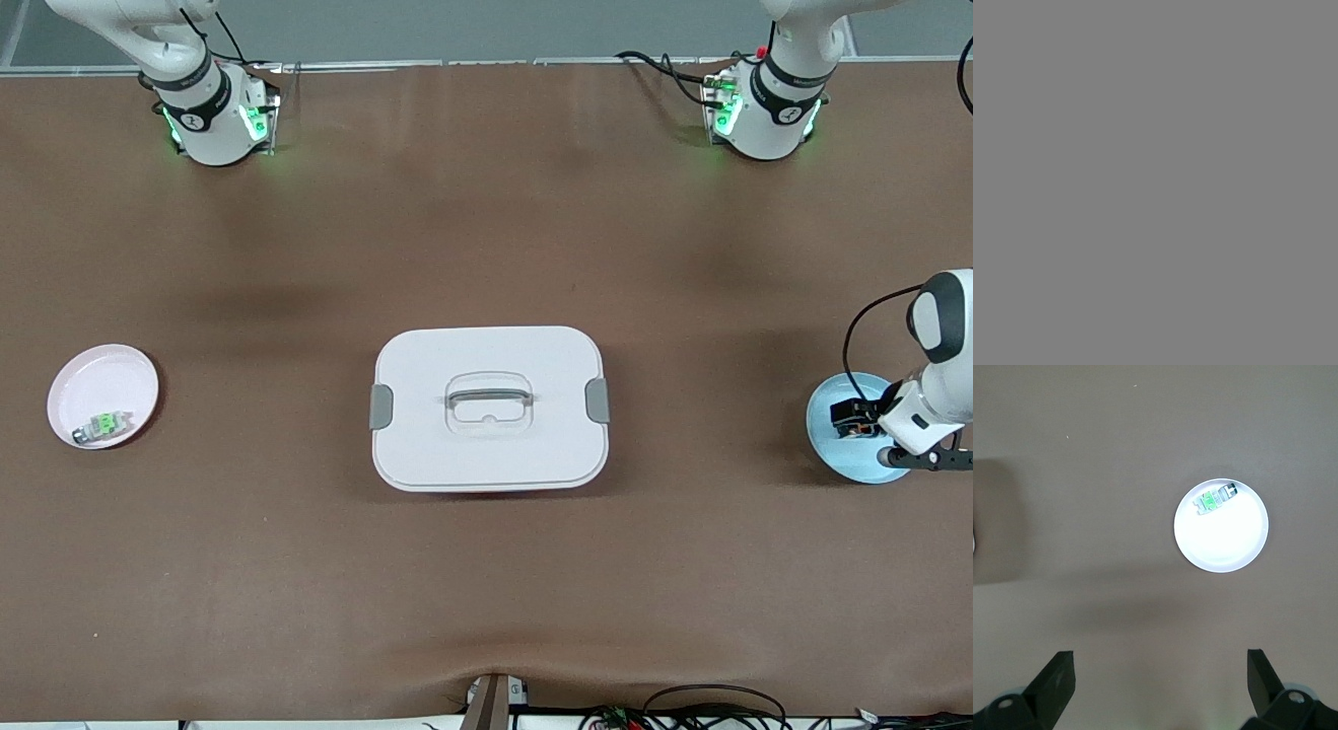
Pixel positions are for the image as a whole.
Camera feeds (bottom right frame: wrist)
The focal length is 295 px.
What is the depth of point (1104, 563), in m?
0.613
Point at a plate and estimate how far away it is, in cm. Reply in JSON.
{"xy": [1228, 536], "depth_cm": 59.3}
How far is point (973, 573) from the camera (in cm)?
62.7
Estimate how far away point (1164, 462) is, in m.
0.583
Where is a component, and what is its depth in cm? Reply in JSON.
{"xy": [1210, 501], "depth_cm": 55.9}
